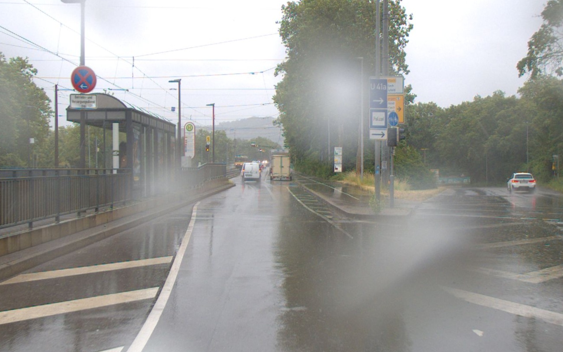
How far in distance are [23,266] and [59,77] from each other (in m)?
6.69

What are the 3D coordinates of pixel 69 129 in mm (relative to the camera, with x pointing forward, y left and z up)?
(15656, 4730, 993)

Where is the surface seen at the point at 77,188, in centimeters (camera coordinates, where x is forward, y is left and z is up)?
(1461, 424, -25)

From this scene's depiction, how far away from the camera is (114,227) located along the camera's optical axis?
15.8m

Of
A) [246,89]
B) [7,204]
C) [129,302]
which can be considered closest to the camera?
[129,302]

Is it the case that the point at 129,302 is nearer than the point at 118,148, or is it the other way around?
the point at 129,302

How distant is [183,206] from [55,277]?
16189 mm

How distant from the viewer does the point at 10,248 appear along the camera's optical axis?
34.8ft

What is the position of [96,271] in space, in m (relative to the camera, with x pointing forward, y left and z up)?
(10.24, 2.70, -1.33)

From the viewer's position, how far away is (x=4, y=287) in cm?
876

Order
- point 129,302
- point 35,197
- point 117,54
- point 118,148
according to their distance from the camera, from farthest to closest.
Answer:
point 118,148 → point 117,54 → point 35,197 → point 129,302

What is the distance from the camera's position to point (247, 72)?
22027 millimetres

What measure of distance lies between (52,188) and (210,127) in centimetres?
4374

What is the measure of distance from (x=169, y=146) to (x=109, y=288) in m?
18.2

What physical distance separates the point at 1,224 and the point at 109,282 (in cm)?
243

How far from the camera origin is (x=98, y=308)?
765 cm

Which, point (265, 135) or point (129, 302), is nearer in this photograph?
point (129, 302)

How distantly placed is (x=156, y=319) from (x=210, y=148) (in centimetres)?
4963

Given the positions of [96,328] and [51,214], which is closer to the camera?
[96,328]

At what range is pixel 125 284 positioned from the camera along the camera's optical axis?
9.23 m

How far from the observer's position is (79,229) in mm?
14111

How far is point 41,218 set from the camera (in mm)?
12433

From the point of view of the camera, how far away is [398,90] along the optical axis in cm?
4110
